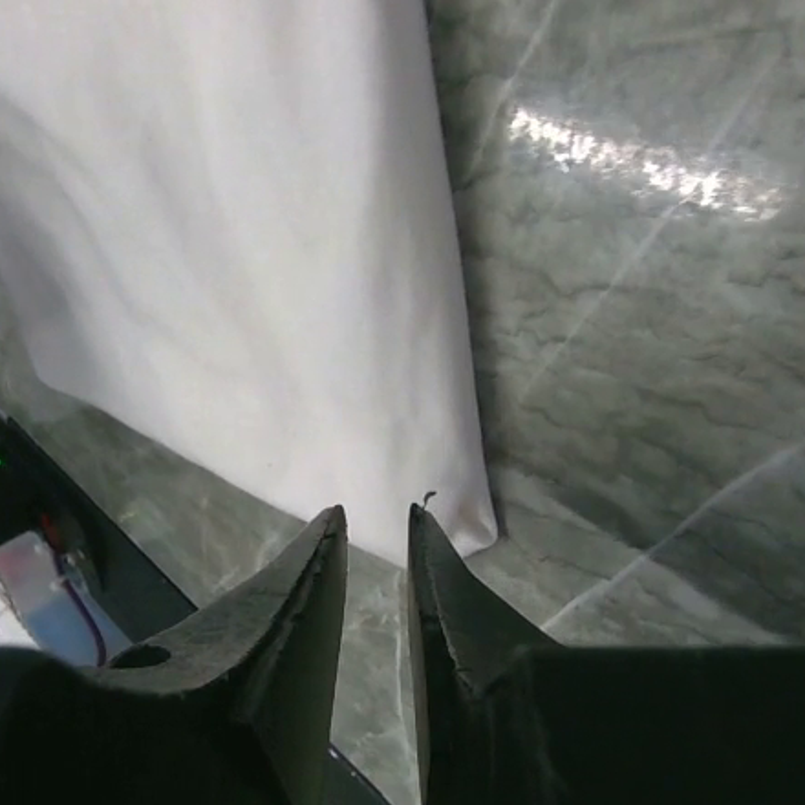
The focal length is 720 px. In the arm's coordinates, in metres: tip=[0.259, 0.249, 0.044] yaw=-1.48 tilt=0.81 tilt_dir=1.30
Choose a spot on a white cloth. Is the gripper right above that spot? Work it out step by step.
White cloth: at (205, 182)
Going straight down, the gripper lands at: (445, 477)
Error right in the image ≈ -0.070 m
Error up in the image ≈ 0.053 m
Image right, in the arm's axes = (cos(yaw), sin(yaw)) = (cos(-1.48), sin(-1.48)) = (0.091, -0.996)
Image up, in the arm's axes = (-sin(yaw), cos(yaw)) = (0.996, 0.091)
Move = error right × image right + error up × image up = -0.070 × (0.091, -0.996) + 0.053 × (0.996, 0.091) = (0.046, 0.075) m
New position = tip + move = (0.259, 0.249) + (0.046, 0.075) = (0.305, 0.324) m
Distance to move = √(0.046² + 0.075²) = 0.088 m
Lined up (within 0.02 m)? 0.088 ≥ 0.02, so no
